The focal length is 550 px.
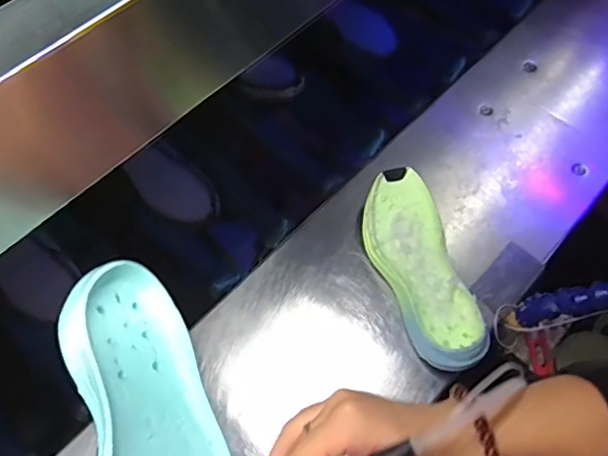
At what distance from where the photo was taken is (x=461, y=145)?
69.7 cm

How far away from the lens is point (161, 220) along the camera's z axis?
0.717 meters

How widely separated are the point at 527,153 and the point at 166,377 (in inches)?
20.86

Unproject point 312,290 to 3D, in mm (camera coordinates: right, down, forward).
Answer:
(10, 69, 627)

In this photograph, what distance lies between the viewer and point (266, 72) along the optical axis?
2.368ft

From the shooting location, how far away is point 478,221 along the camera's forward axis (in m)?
0.654

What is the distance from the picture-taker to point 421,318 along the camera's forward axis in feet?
1.935

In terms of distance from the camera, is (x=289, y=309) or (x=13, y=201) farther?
(x=289, y=309)

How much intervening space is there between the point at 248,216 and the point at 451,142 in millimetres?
287

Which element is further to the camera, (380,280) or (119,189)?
(119,189)

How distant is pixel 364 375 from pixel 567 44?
601 millimetres

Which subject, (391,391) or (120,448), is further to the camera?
(391,391)

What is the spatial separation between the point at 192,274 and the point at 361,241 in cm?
22.8

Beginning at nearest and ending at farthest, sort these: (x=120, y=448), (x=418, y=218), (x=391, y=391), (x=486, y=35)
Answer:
(x=120, y=448) < (x=391, y=391) < (x=418, y=218) < (x=486, y=35)

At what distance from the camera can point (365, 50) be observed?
0.822 meters

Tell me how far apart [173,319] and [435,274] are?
1.023 ft

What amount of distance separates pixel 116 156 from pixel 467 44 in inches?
25.21

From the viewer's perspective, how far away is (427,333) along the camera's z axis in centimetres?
58.2

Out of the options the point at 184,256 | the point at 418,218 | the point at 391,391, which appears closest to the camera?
the point at 391,391

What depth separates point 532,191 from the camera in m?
0.669

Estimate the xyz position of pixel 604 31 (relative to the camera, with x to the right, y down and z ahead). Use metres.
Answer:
(0.472, -0.308, 0.827)

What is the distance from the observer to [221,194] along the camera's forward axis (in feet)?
2.424

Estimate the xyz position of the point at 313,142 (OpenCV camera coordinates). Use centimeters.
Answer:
(1.6, -13.8, 86.9)
